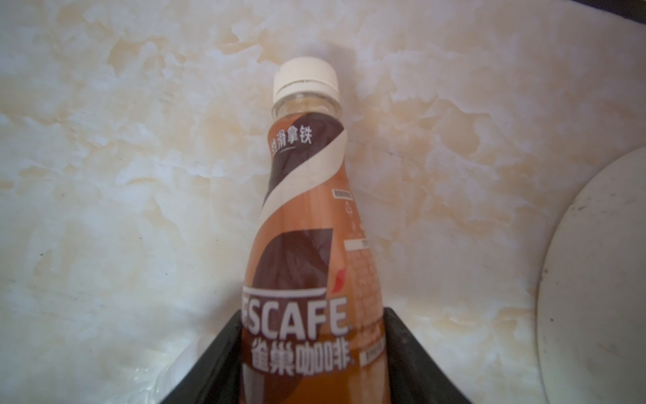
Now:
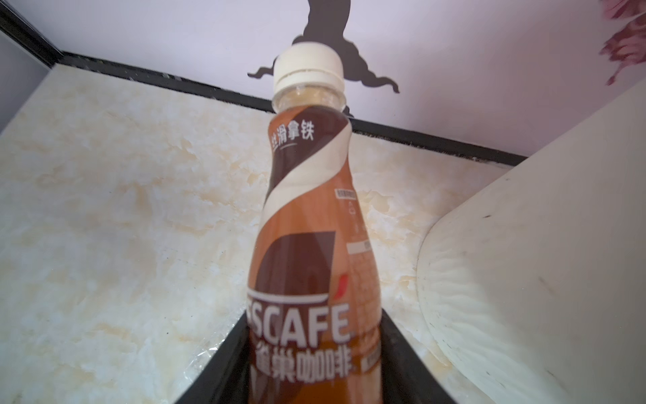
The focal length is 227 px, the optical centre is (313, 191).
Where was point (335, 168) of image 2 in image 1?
moved
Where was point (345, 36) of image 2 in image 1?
out of view
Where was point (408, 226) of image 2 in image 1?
[520, 189]
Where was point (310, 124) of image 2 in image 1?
moved
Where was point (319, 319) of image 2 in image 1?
moved
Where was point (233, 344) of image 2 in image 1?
on the gripper
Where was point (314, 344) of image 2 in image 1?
moved
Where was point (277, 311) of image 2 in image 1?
moved
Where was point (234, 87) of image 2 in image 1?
out of view
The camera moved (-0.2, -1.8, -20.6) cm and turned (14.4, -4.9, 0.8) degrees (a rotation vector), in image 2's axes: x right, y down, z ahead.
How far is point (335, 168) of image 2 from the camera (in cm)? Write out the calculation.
Match in image 1: it moved, so can't triangulate
Depth ≈ 8.3 cm
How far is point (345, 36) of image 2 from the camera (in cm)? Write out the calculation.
Match in image 1: out of view, so can't triangulate
Depth ≈ 30.2 cm
